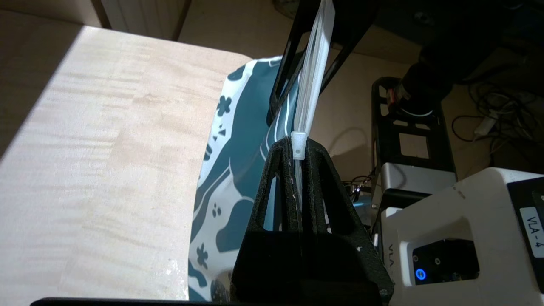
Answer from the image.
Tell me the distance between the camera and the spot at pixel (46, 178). roughly 8.9 inches
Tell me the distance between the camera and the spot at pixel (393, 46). roughly 56.7 inches
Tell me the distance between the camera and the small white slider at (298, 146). roughly 4.5 inches
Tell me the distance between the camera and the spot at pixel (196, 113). roughly 11.1 inches
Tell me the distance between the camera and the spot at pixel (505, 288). roughly 9.3 inches
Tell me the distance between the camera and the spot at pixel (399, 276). roughly 15.8 inches
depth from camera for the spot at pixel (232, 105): roughly 6.8 inches
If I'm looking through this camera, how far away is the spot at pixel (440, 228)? roughly 13.2 inches
